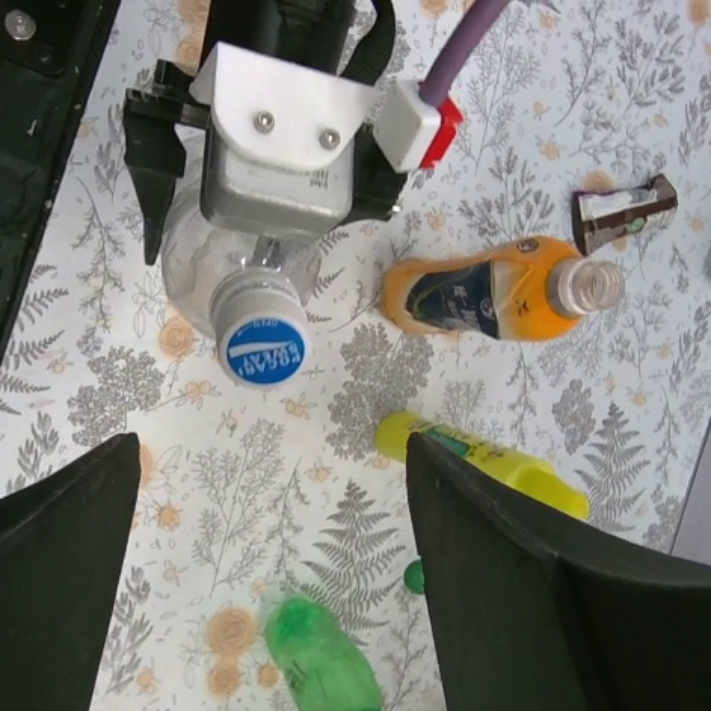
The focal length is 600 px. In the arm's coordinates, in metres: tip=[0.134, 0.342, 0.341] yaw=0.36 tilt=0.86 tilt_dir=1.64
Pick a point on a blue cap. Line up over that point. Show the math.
Blue cap: at (261, 344)
Going straight down, the gripper lands at: (140, 369)
Offset right in the picture: about 0.007 m
Offset up in the picture: about 0.025 m
Picture right, in the arm's axes = (cos(yaw), sin(yaw)) = (cos(0.36), sin(0.36)) = (0.936, 0.352)
Picture up, in the arm's axes = (-sin(yaw), cos(yaw)) = (-0.352, 0.936)
Move = offset right * picture right + offset up * picture up = 0.007 * (0.936, 0.352) + 0.025 * (-0.352, 0.936) = (-0.002, 0.026) m
Goal = tip + move = (0.134, 0.342) + (-0.002, 0.026) = (0.132, 0.368) m
Distance to move = sqrt((-0.002)^2 + 0.026^2) = 0.026 m
Lined up before moving (within 0.02 m)? 0.026 >= 0.02, so no
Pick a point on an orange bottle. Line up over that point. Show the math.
Orange bottle: at (480, 295)
Going straight down, the gripper lands at: (140, 369)
Offset right in the picture: about 0.202 m
Offset up in the picture: about 0.053 m
Picture right, in the arm's axes = (cos(yaw), sin(yaw)) = (cos(0.36), sin(0.36)) = (0.936, 0.352)
Picture up, in the arm's axes = (-sin(yaw), cos(yaw)) = (-0.352, 0.936)
Move = offset right * picture right + offset up * picture up = 0.202 * (0.936, 0.352) + 0.053 * (-0.352, 0.936) = (0.170, 0.121) m
Goal = tip + move = (0.134, 0.342) + (0.170, 0.121) = (0.304, 0.463) m
Distance to move = sqrt(0.170^2 + 0.121^2) = 0.209 m
Lined up before moving (within 0.02 m)? 0.209 >= 0.02, so no
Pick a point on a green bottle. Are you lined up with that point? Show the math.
Green bottle: at (322, 664)
Going straight down, the gripper lands at: (140, 369)
Offset right in the picture: about 0.116 m
Offset up in the picture: about -0.209 m
Picture right, in the arm's axes = (cos(yaw), sin(yaw)) = (cos(0.36), sin(0.36)) = (0.936, 0.352)
Picture up, in the arm's axes = (-sin(yaw), cos(yaw)) = (-0.352, 0.936)
Move = offset right * picture right + offset up * picture up = 0.116 * (0.936, 0.352) + (-0.209) * (-0.352, 0.936) = (0.182, -0.155) m
Goal = tip + move = (0.134, 0.342) + (0.182, -0.155) = (0.316, 0.187) m
Distance to move = sqrt(0.182^2 + (-0.155)^2) = 0.239 m
Lined up (within 0.02 m)? 0.239 >= 0.02, so no
